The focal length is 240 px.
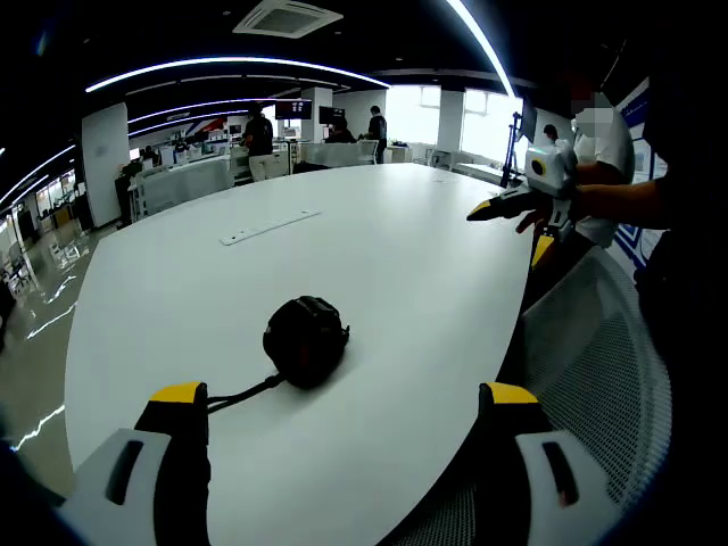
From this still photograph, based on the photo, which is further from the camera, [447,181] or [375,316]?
[447,181]

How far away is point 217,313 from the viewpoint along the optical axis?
12.88 inches

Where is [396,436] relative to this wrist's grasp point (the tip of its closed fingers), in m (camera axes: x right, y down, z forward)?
(0.039, 0.103, 0.084)

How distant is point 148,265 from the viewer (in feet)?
1.40

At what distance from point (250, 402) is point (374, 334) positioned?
0.591 ft

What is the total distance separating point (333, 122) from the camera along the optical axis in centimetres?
350.6

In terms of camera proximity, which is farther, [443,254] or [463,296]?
[443,254]

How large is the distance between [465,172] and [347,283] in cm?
334.4

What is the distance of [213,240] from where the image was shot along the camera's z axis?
0.53 m

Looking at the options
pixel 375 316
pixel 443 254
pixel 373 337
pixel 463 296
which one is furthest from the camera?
pixel 443 254

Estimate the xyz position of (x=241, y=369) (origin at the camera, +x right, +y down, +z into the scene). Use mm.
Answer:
(-137, 113, 254)

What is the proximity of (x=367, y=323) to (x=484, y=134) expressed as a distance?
5811mm

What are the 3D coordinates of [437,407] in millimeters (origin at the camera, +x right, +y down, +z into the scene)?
(92, 146, 226)

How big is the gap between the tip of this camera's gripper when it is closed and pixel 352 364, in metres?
0.17

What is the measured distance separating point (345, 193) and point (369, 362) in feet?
2.42

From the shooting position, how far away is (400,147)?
507.2 cm

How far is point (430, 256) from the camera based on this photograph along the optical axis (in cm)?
50.2

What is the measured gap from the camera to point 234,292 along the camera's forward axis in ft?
1.21

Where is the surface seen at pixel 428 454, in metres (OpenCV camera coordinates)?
(0.073, 0.176, 0.181)

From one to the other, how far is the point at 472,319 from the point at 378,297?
0.16m

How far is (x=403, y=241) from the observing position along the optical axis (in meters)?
0.56

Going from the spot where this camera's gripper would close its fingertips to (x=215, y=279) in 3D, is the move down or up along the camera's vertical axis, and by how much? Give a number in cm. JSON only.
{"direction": "up", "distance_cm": 5.2}

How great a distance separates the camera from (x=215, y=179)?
3.077 ft

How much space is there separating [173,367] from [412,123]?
22.033 ft

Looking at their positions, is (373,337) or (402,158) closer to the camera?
(373,337)

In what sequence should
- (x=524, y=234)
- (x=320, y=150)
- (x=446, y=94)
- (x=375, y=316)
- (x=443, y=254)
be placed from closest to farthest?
(x=375, y=316) → (x=443, y=254) → (x=524, y=234) → (x=320, y=150) → (x=446, y=94)

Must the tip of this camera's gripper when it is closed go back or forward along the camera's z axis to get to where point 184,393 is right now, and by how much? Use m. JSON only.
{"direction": "back", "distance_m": 0.040}
